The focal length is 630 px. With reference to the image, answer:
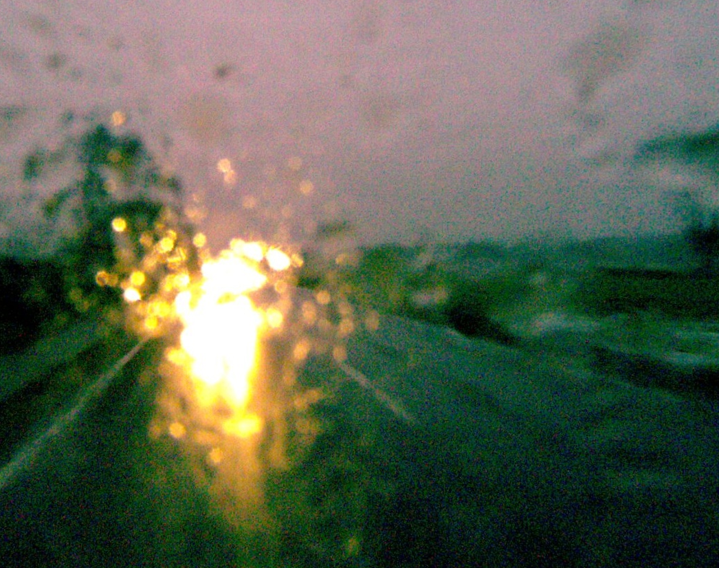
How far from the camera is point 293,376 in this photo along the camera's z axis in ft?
30.8

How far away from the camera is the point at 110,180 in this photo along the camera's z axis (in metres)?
54.0

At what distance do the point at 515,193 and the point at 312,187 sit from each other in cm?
73

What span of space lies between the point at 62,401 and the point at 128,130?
163ft

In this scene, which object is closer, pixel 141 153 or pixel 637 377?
pixel 637 377

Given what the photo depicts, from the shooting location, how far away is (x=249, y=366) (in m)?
10.2

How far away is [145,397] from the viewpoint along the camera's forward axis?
301 inches

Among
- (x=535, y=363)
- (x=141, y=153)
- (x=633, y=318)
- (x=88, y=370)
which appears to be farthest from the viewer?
(x=141, y=153)

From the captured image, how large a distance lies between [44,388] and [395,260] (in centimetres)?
785

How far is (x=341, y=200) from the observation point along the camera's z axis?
7.94ft

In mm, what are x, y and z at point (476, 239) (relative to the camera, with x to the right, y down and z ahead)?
(437, -181, 2732)

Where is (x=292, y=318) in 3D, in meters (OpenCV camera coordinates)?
(-2.20, 1.05, 19.06)

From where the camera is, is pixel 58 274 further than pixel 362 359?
Yes

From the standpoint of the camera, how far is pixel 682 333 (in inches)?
981

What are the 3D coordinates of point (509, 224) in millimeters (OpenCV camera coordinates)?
(517, -223, 2515)

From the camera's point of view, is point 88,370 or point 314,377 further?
point 88,370

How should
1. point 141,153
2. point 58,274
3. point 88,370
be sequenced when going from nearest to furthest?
1. point 88,370
2. point 58,274
3. point 141,153

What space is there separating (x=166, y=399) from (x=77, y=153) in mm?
53067

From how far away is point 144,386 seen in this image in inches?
328

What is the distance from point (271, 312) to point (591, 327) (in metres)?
12.6

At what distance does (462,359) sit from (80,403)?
6872 mm

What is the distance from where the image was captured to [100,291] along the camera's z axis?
1253 inches

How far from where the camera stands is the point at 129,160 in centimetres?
5575
